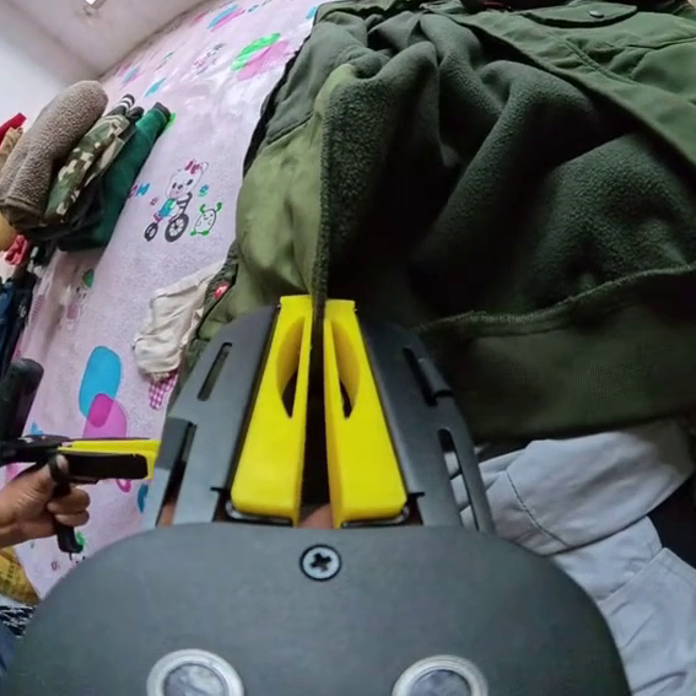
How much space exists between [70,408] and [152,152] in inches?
28.08

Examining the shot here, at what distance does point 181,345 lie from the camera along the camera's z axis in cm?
48.9

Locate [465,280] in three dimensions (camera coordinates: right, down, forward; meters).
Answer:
(0.099, -0.054, 0.274)

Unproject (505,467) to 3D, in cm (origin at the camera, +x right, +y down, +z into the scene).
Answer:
(10.9, 8.4, 22.1)

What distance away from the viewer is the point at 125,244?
670 mm

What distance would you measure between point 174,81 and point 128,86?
30.02 inches

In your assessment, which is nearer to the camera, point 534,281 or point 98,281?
point 534,281

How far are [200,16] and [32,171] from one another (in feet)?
5.003

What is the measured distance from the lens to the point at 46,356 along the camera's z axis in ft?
2.390

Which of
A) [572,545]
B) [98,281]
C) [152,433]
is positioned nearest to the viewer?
[572,545]

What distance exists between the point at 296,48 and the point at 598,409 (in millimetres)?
909

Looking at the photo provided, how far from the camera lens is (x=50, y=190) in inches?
21.46

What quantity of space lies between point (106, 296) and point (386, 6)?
2.914 ft

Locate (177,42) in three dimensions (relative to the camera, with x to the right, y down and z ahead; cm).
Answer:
(-83.9, -150.9, 112.7)

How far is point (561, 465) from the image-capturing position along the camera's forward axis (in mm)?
195

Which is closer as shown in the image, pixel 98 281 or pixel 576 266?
pixel 576 266

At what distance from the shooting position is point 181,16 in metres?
1.382

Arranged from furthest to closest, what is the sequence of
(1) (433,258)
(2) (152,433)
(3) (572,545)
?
1. (2) (152,433)
2. (1) (433,258)
3. (3) (572,545)

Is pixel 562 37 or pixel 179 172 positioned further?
pixel 179 172

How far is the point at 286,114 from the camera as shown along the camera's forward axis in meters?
0.410

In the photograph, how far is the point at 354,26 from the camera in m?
0.454

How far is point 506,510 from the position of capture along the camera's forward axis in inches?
8.04

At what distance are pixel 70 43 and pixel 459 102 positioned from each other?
3448 millimetres
